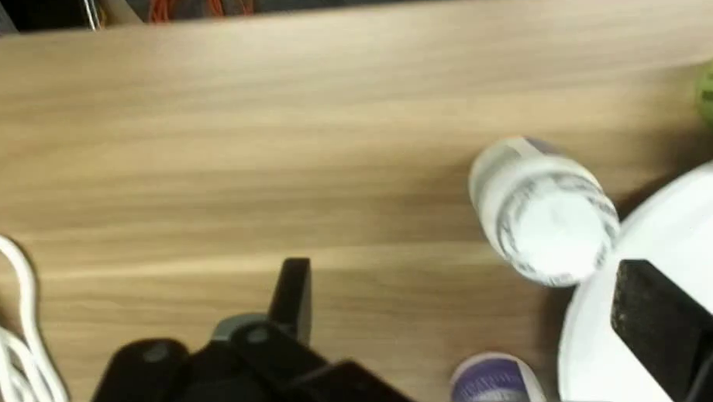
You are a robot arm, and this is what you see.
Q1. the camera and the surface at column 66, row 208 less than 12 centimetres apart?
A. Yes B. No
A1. B. No

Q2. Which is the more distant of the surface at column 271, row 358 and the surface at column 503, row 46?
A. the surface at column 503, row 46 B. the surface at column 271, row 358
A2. A. the surface at column 503, row 46

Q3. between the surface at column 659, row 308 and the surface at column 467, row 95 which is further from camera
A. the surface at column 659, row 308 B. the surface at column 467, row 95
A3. B. the surface at column 467, row 95

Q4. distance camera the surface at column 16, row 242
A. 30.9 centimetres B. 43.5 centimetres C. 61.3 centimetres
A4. A. 30.9 centimetres

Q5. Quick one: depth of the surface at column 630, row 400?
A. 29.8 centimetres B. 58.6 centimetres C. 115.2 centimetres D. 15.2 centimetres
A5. A. 29.8 centimetres

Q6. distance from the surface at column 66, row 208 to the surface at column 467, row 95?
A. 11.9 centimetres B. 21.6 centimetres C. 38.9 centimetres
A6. B. 21.6 centimetres

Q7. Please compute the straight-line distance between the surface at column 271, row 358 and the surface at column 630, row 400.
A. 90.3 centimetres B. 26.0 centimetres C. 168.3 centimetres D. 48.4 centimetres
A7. B. 26.0 centimetres

